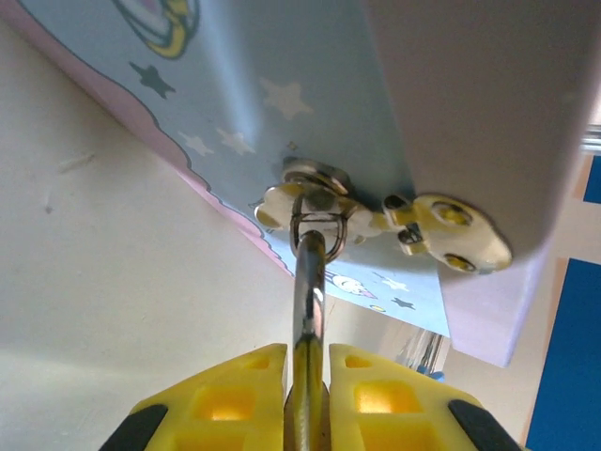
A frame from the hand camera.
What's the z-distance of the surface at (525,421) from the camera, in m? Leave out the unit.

0.540

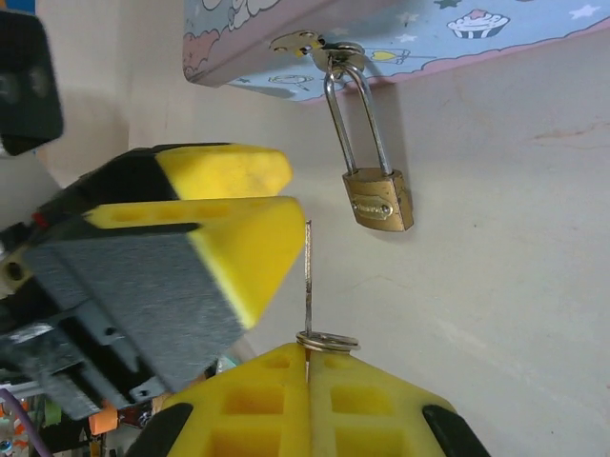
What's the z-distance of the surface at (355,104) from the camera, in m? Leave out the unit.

0.196

